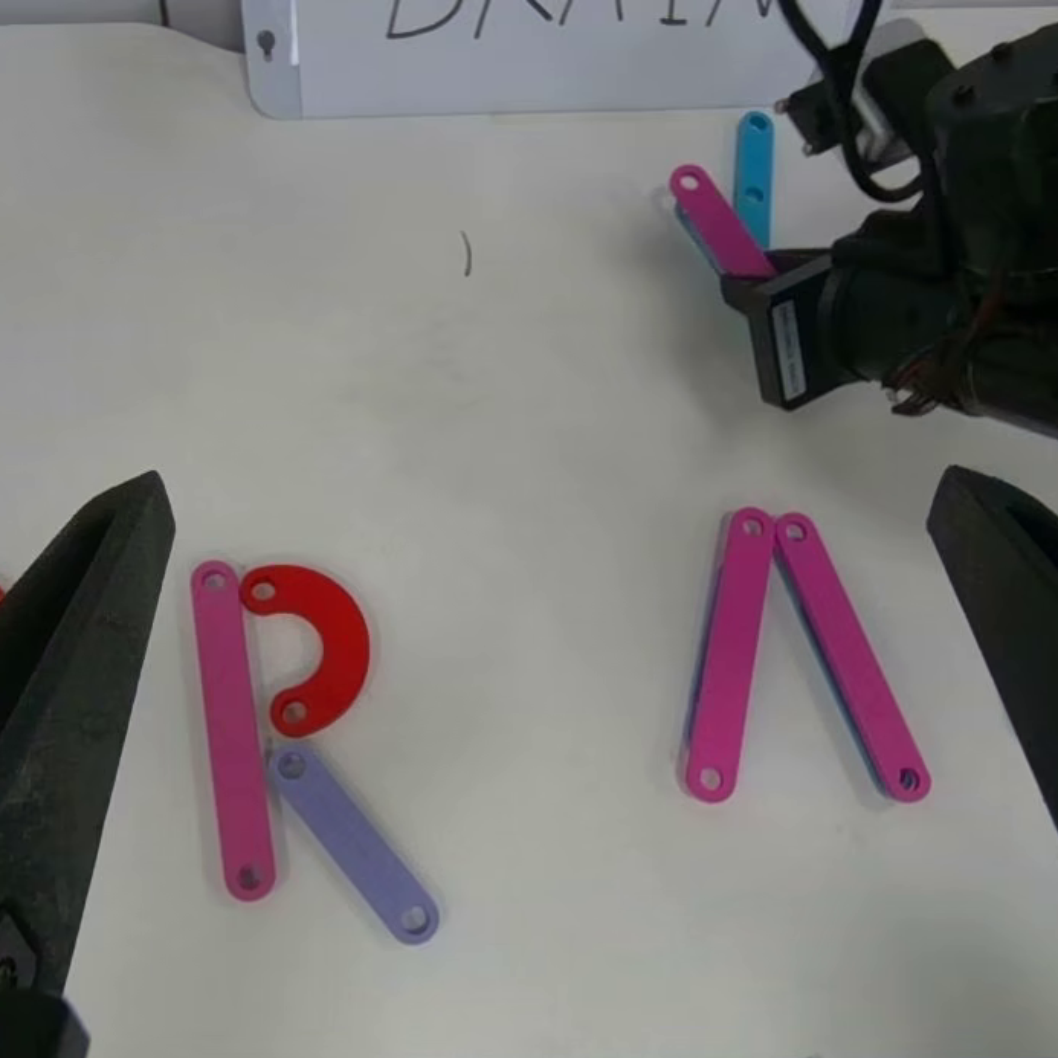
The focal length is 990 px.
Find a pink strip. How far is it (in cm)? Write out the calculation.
Pixel: (892, 750)
Opposite edges: (784, 514), (913, 800)
Span in the image = sqrt((913 - 784)**2 + (800 - 514)**2) = 314 px
Real span ~ 13.1 cm
Depth = focal length * real span / span in the image = 990 * 13.1 / 314 = 41.3 cm
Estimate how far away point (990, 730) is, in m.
0.427
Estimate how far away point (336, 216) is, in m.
0.487
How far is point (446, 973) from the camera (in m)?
0.353
